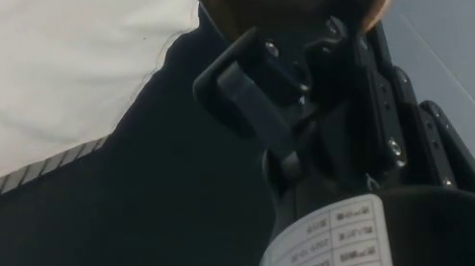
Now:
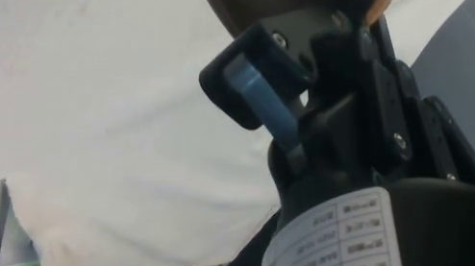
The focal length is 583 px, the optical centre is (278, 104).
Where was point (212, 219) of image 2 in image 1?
[91, 95]
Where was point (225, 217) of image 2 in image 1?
[102, 92]
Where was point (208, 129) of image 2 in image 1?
[83, 7]
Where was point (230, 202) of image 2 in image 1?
[106, 76]
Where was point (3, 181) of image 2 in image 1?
out of view
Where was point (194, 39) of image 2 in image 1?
out of view
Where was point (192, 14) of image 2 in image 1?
out of view
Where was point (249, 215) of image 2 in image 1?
[123, 87]
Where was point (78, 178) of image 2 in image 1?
out of view
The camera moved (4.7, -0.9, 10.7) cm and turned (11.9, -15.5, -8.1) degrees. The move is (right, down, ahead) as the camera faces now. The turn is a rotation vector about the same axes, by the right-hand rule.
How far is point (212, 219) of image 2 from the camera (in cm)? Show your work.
Same point in image 1: (91, 95)
Lens distortion: small
Without the rotation = (91, 95) rotated by (-11.9, 15.5, 8.1) degrees = (248, 201)
Disparity in x = 248 - 212 = 36 px
Pixels from centre = 248 - 278 = -30 px
Depth = (focal length × move right - pixels from centre × move ahead) / disparity = (583 × 4.7 - (-30) × 10.7) / 36 = (2740.1 - (-321)) / 36 = 3061.1 / 36 = 85.0 cm
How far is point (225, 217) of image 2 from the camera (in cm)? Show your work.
Same point in image 1: (102, 92)
Lens distortion: small
Without the rotation = (102, 92) rotated by (-11.9, 15.5, 8.1) degrees = (258, 199)
Disparity in x = 258 - 225 = 33 px
Pixels from centre = 258 - 278 = -20 px
Depth = (focal length × move right - pixels from centre × move ahead) / disparity = (583 × 4.7 - (-20) × 10.7) / 33 = (2740.1 - (-214)) / 33 = 2954.1 / 33 = 89.5 cm
